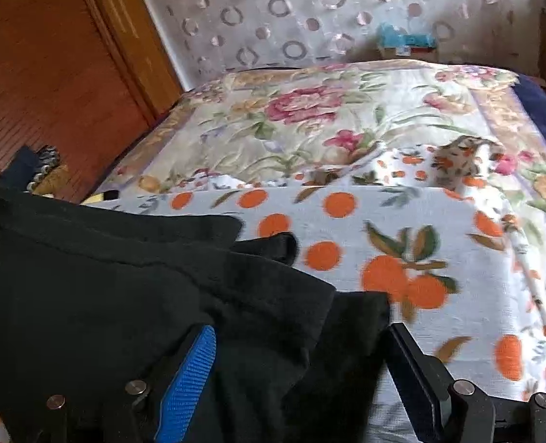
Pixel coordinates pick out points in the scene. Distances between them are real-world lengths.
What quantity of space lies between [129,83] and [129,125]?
0.19m

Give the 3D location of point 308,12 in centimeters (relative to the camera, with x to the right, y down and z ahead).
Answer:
(17.7, -123.1, 145.3)

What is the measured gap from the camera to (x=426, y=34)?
51.75 inches

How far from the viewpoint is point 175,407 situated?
0.242 ft

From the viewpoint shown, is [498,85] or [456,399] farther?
[498,85]

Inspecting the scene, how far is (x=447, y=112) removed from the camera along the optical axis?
76.2 cm

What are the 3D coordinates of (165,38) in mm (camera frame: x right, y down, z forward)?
(-767, -1295, 1745)

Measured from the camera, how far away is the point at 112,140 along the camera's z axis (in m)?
1.02

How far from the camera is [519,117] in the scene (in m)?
0.67

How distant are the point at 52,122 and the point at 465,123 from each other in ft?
4.19

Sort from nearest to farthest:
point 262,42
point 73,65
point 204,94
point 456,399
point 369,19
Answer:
point 456,399
point 73,65
point 204,94
point 369,19
point 262,42

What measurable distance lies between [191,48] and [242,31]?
39.4 centimetres

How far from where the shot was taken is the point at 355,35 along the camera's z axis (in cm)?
148.8

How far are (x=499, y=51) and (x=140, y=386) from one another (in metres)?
2.00

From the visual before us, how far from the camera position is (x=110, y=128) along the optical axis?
101.5cm

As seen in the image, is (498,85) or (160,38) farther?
(160,38)

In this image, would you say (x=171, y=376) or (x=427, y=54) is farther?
(x=427, y=54)

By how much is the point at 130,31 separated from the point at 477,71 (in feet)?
6.11

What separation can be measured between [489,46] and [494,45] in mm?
30

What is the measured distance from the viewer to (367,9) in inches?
52.61

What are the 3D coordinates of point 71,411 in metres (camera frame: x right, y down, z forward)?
(-0.060, 0.052, 0.060)

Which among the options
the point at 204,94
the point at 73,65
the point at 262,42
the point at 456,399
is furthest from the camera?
the point at 262,42

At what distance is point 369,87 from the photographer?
0.94 meters
